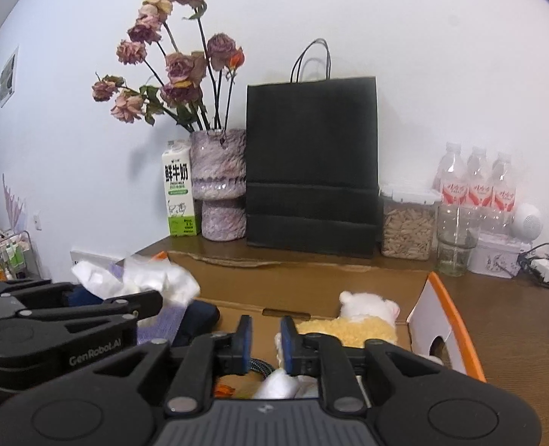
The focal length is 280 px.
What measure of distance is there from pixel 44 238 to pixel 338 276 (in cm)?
159.3

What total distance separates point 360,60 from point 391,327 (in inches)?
21.35

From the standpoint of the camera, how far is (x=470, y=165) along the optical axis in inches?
18.48

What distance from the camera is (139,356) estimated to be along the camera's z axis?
2.82 inches

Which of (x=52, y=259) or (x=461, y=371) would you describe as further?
(x=52, y=259)

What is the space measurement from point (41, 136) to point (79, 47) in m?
0.493

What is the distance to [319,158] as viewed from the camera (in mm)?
498

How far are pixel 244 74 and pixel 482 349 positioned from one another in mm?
696

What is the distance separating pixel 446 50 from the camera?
43.7cm

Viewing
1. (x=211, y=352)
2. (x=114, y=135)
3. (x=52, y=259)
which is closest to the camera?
(x=211, y=352)

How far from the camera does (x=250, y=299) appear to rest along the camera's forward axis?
34.2 cm

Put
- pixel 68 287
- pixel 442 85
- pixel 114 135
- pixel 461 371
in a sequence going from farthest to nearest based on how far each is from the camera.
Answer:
pixel 114 135 → pixel 442 85 → pixel 68 287 → pixel 461 371

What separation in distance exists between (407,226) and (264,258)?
0.272 metres

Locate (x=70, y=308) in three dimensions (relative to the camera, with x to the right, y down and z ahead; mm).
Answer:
(-103, 40, 111)

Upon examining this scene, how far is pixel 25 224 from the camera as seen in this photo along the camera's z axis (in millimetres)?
1251

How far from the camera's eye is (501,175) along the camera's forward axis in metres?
0.440

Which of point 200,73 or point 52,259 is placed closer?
point 200,73

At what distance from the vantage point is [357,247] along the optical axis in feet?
1.657

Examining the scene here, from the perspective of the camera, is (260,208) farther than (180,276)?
Yes

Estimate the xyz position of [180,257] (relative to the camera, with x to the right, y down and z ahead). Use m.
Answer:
(-0.123, 0.044, 0.353)

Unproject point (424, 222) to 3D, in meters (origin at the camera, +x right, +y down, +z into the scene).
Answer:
(0.271, -0.007, 0.459)

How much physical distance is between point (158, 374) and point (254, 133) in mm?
515

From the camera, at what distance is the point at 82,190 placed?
36.77 inches
